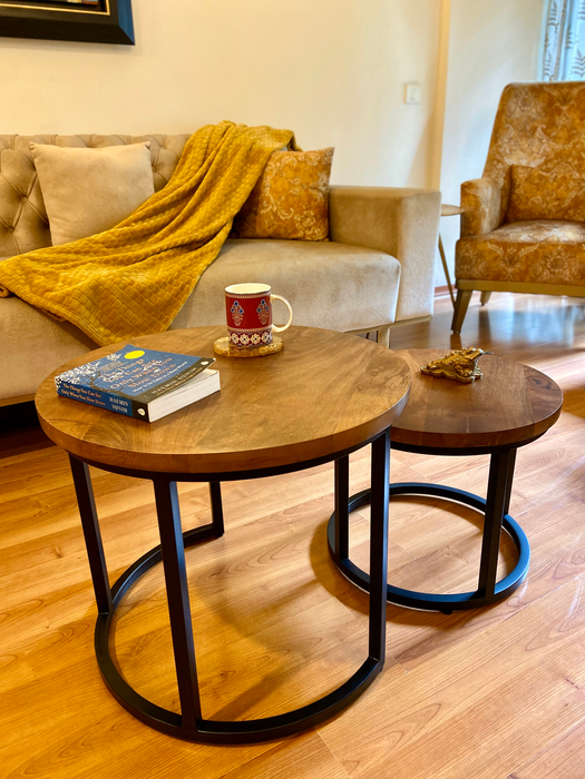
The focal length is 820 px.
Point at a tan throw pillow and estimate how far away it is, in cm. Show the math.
Position in the image: (91, 186)
Endpoints: (44, 199), (152, 170)
Apparent size = √((152 - 44)² + (199 - 170)²) = 112 px
True size ≈ 37.2 cm
Distance = focal length · true size / apparent size = 820 · 37.2 / 112 = 272.4 cm
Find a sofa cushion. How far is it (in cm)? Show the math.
Position in the image: (302, 284)
Endpoints: (197, 284), (398, 284)
Apparent size = 398 - 197 = 201 px
True size ≈ 66.9 cm
Distance = focal length · true size / apparent size = 820 · 66.9 / 201 = 272.9 cm
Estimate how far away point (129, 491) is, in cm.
229.5
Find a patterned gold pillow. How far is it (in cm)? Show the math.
Position in the image: (289, 198)
Endpoints: (252, 237), (333, 149)
Apparent size = √((333 - 252)² + (237 - 149)²) = 120 px
True size ≈ 43.7 cm
Distance = focal length · true size / apparent size = 820 · 43.7 / 120 = 298.6 cm
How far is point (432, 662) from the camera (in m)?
1.710
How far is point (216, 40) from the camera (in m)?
3.220
